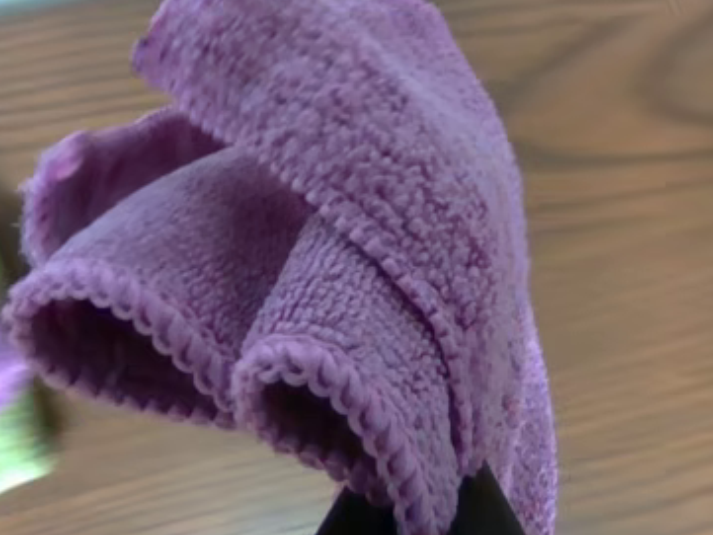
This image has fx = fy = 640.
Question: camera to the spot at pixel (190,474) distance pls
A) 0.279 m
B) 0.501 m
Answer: A)

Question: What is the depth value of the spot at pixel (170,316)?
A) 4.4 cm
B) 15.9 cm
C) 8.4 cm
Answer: C)

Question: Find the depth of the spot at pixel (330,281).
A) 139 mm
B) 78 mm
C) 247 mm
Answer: B)

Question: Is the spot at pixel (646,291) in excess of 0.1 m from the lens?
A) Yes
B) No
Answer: A)

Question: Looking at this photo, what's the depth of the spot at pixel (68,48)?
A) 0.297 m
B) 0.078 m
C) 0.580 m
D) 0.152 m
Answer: A)

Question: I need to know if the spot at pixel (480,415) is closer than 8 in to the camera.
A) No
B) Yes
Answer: B)

